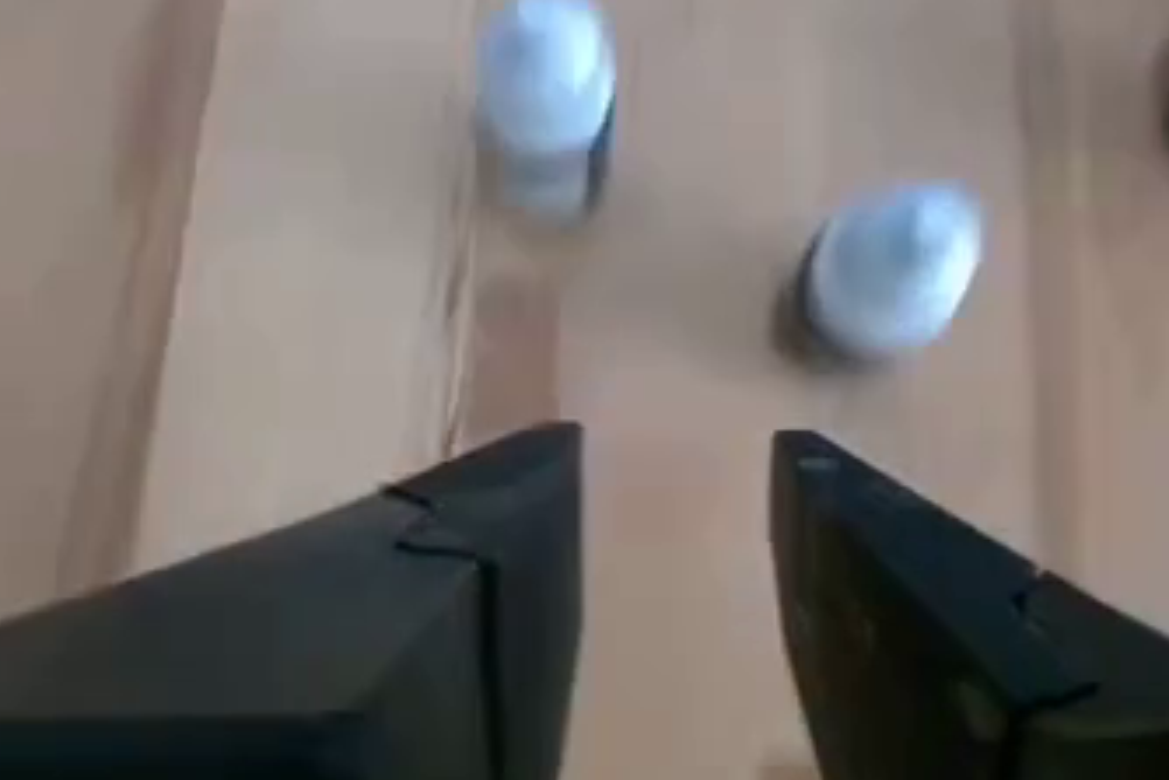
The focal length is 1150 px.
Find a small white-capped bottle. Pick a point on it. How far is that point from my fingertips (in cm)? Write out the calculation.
Where the fingertips would meet: pixel (692, 480), depth ≈ 10.9 cm
Small white-capped bottle: pixel (547, 50), depth ≈ 12.8 cm
Ahead = object depth − fingertip depth = 12.8 − 10.9 = 1.9 cm
Right of the fingertips ≈ -1.4 cm
Down from the fingertips ≈ -4.5 cm
Straight-line distance = √(ahead² + right² + down²) = √(1.9² + (-1.4)² + (-4.5)²) = 5.1 cm
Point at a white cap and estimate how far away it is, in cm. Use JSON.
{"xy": [897, 246], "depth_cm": 12.3}
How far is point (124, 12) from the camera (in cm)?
17.2
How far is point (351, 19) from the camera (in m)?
0.17
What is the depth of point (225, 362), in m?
0.16
